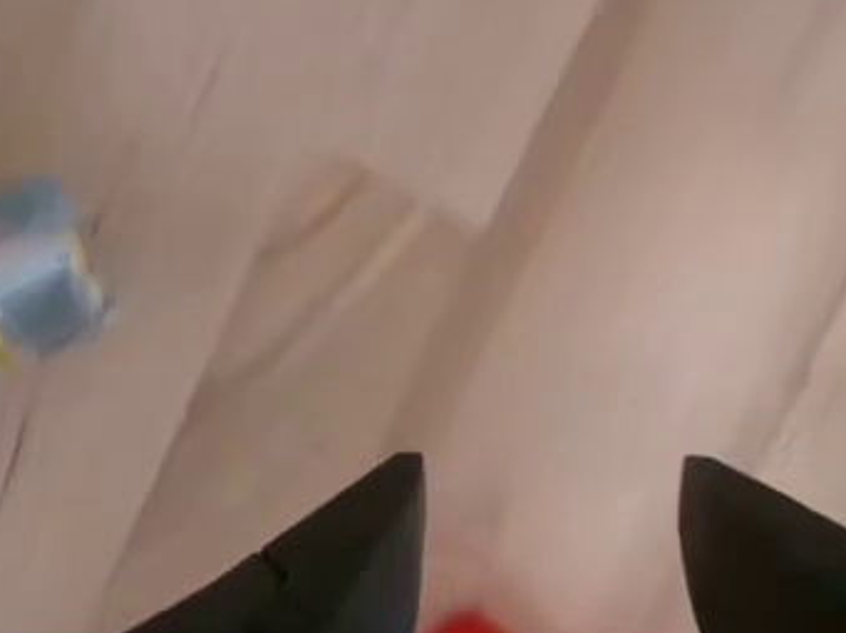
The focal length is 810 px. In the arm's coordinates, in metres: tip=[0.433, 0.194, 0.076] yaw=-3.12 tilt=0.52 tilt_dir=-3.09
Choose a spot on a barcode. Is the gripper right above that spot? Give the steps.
Barcode: at (48, 314)
Where the gripper would land: (352, 319)
Offset right in the image ~ -0.058 m
Offset up in the image ~ 0.018 m
Image right, in the arm's axes = (cos(yaw), sin(yaw)) = (cos(-3.12), sin(-3.12)) = (-1.000, -0.022)
Image up, in the arm's axes = (-sin(yaw), cos(yaw)) = (0.022, -1.000)
Move = offset right * image right + offset up * image up = -0.058 * (-1.000, -0.022) + 0.018 * (0.022, -1.000) = (0.058, -0.017) m
Target = tip + move = (0.433, 0.194) + (0.058, -0.017) = (0.491, 0.177) m
Distance to move = sqrt(0.058**2 + (-0.017)**2) = 0.060 m
Lined up (within 0.02 m)? 0.060 >= 0.02, so no
